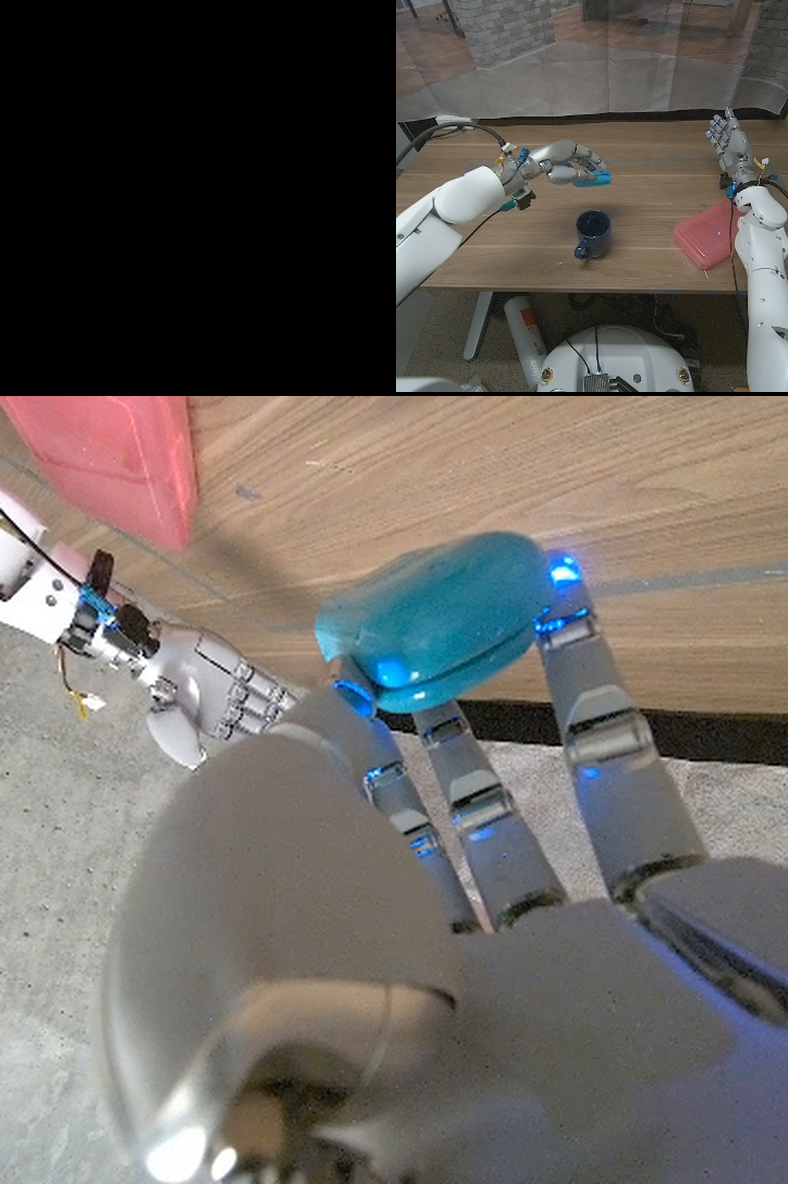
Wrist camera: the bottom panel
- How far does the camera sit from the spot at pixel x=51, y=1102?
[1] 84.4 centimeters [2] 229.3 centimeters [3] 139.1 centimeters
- [1] 84.4 centimeters
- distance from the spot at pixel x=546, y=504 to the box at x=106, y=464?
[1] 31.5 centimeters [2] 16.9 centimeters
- [1] 31.5 centimeters
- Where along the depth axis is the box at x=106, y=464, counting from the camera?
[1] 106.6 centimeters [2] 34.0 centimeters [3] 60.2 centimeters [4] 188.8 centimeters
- [2] 34.0 centimeters
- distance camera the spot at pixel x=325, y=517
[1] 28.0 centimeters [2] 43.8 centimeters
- [2] 43.8 centimeters
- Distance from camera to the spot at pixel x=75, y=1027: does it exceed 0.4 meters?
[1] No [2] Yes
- [2] Yes
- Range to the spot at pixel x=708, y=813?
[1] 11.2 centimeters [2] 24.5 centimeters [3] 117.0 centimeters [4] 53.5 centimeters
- [4] 53.5 centimeters
